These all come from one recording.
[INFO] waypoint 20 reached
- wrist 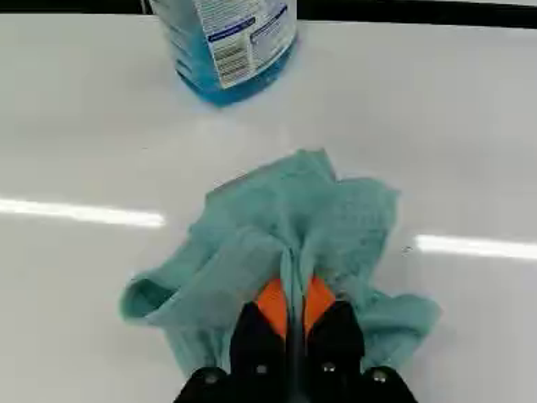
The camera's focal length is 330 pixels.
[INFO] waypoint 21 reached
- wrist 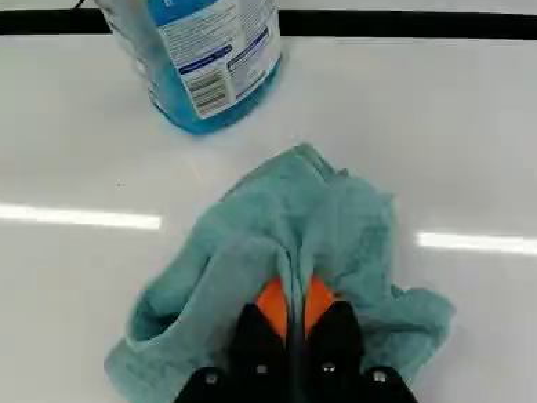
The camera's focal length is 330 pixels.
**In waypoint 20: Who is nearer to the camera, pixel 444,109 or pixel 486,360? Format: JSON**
{"answer": "pixel 486,360"}

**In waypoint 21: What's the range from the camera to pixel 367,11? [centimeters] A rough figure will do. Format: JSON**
{"answer_cm": 32}

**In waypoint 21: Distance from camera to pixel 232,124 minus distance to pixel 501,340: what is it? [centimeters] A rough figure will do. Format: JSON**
{"answer_cm": 9}

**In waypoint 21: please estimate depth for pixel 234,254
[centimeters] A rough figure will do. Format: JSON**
{"answer_cm": 17}

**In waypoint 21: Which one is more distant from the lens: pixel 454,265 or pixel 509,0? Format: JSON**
{"answer": "pixel 509,0"}

